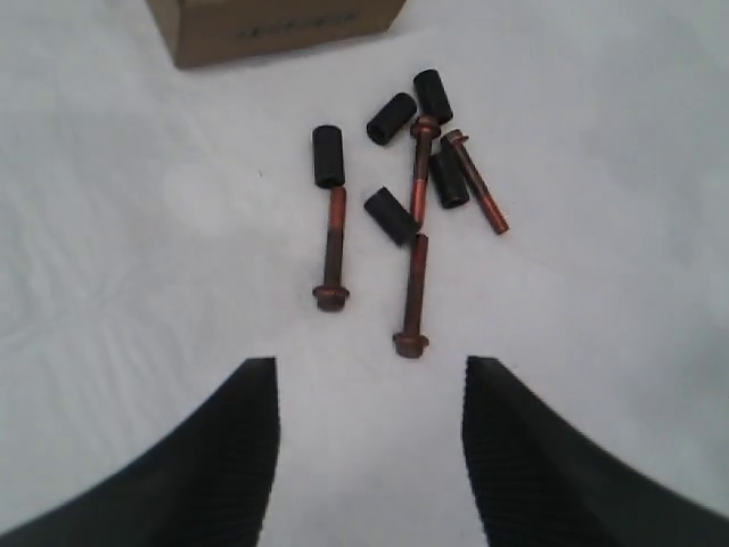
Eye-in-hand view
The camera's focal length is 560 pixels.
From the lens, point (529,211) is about 0.37 m away.
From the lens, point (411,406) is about 0.30 m away.
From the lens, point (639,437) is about 0.34 m away.
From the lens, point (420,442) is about 0.30 m away.
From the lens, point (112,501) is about 0.07 m away.
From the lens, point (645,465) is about 0.34 m away.
